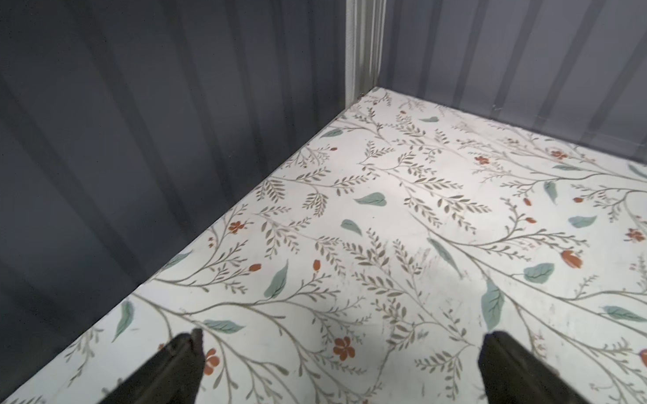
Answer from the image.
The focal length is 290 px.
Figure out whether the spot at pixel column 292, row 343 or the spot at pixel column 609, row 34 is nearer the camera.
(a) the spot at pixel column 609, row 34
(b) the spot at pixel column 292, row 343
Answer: (b)
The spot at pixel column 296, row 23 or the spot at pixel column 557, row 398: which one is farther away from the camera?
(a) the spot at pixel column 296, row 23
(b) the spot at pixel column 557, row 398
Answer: (a)
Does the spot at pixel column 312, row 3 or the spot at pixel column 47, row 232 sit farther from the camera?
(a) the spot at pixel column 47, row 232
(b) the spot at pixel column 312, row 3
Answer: (b)
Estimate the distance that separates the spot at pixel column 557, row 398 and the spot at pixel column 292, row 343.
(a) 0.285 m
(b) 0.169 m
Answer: (b)
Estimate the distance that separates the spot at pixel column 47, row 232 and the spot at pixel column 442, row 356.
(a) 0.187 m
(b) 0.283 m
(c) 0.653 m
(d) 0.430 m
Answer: (b)
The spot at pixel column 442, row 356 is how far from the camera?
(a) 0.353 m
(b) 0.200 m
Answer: (b)
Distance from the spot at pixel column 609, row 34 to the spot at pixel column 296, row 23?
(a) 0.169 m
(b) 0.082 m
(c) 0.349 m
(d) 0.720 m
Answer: (c)
